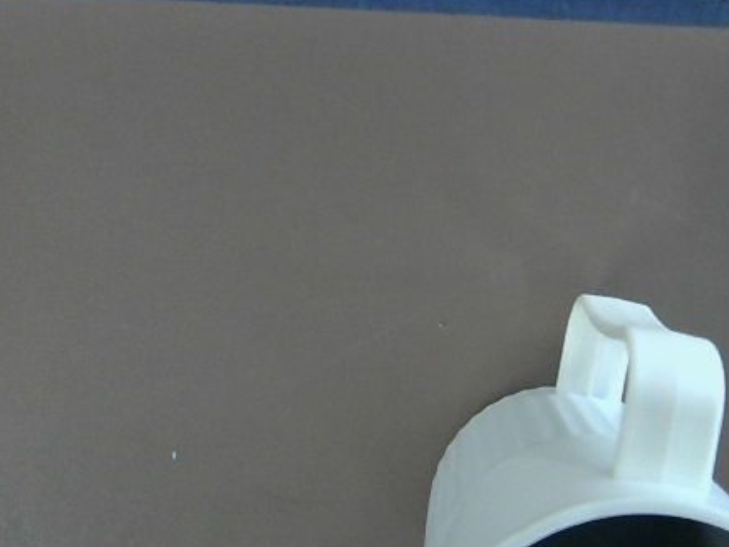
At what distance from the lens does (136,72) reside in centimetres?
24.1

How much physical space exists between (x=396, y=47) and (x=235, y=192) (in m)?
0.07

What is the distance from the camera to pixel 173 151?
0.24 meters

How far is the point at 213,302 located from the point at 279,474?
57 millimetres

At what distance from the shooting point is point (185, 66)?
9.40 inches

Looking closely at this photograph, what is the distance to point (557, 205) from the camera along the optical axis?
232mm

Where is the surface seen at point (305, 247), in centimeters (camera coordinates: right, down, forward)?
(-1.8, -0.8, 24.1)

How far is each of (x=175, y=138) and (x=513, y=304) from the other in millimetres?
115

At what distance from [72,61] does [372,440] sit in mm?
149

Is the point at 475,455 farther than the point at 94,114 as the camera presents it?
No

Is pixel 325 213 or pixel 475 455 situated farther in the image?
pixel 325 213

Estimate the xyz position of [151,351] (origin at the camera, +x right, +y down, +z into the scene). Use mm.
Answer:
(-66, 24, 248)

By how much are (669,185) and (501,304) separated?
0.06 meters

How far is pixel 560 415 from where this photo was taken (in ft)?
0.69

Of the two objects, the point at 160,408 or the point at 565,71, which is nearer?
the point at 565,71

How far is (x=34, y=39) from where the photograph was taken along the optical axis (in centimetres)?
24.3

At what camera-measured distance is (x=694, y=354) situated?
0.17m

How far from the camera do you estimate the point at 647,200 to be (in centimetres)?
22.9

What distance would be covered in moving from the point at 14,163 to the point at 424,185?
0.13 m

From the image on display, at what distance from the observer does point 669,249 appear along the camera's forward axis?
0.23 meters

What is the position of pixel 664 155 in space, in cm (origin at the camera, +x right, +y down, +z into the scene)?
(9.0, -3.5, 22.8)
